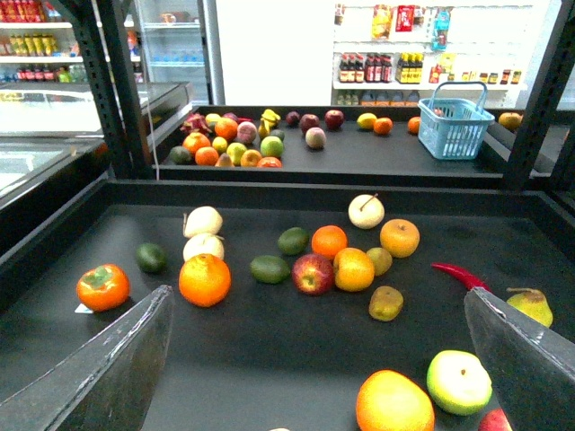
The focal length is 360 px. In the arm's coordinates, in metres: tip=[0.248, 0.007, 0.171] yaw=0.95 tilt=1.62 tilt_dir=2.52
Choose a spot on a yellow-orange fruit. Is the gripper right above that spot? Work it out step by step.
Yellow-orange fruit: pixel (393, 403)
Where the gripper would land: below the image
Error right in the image ≈ 0.111 m
Error up in the image ≈ 0.207 m
Image right, in the arm's axes = (cos(yaw), sin(yaw)) = (cos(0.95), sin(0.95)) = (0.582, 0.813)
Image up, in the arm's axes = (-sin(yaw), cos(yaw)) = (-0.813, 0.582)
Move = error right × image right + error up × image up = 0.111 × (0.582, 0.813) + 0.207 × (-0.813, 0.582) = (-0.104, 0.211) m
Target = tip + move = (0.248, 0.007) + (-0.104, 0.211) = (0.144, 0.218) m
Length of the move = √((-0.104)² + 0.211²) = 0.235 m
Lined up (within 0.02 m)? 0.235 ≥ 0.02, so no
